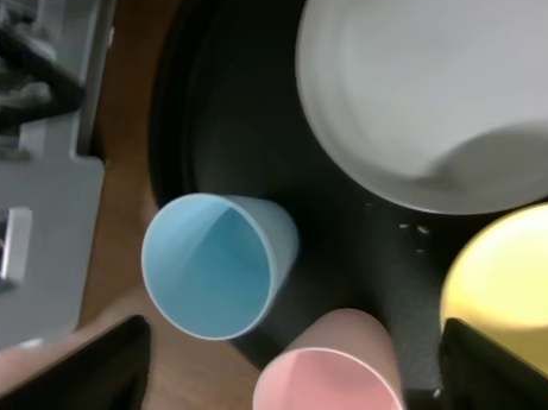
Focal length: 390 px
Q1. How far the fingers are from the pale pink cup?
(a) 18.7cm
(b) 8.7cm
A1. (a)

